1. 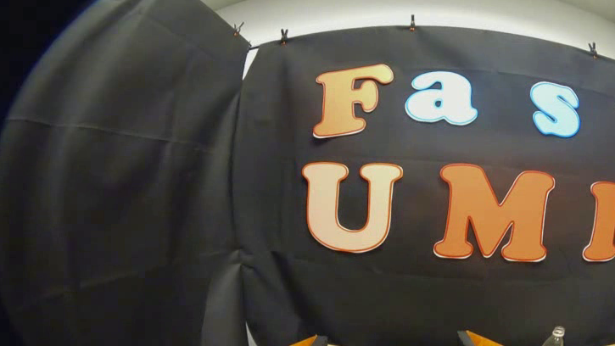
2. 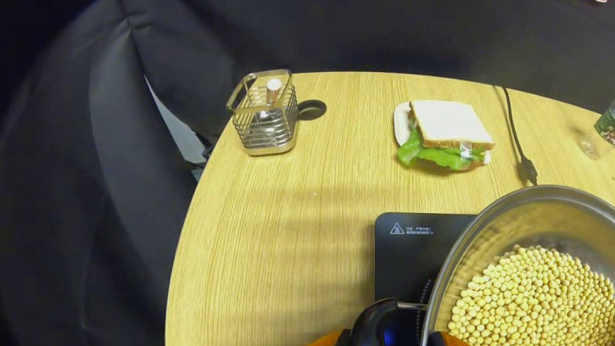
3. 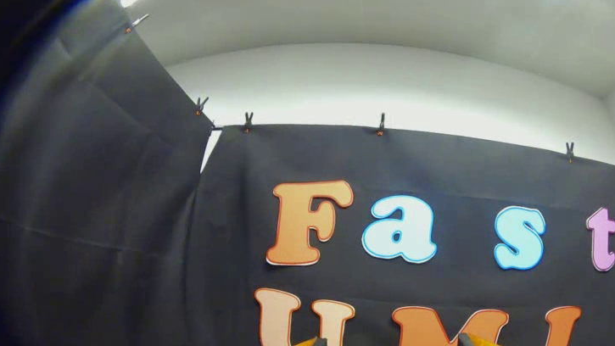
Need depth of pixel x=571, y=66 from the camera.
64.6 cm
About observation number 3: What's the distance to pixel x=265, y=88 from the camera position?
99.4 cm
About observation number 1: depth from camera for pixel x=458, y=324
61.3 cm
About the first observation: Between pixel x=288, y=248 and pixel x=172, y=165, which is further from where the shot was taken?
Pixel x=288, y=248
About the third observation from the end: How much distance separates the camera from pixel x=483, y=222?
63.4 cm
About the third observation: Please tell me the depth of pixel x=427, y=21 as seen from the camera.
83.3 cm
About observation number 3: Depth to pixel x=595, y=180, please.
45.2 cm
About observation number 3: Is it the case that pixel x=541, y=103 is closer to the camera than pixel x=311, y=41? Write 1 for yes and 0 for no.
1
